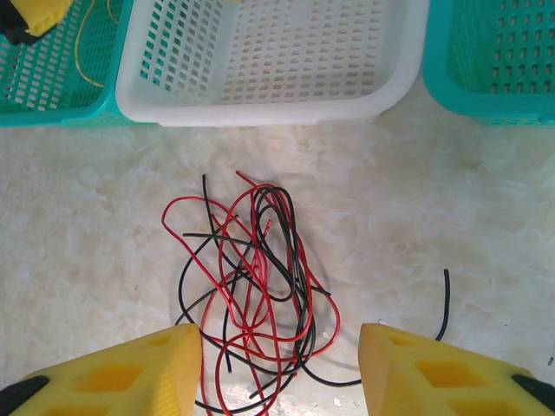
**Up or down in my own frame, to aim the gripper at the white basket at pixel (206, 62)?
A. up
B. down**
A

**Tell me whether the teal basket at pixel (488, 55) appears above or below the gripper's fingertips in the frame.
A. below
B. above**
B

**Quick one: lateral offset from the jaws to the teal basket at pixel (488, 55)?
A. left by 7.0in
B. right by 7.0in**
B

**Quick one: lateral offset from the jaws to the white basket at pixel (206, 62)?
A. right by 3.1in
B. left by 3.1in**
B

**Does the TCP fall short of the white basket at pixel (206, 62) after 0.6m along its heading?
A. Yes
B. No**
B

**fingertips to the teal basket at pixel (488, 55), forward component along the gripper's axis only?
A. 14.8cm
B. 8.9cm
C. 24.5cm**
C

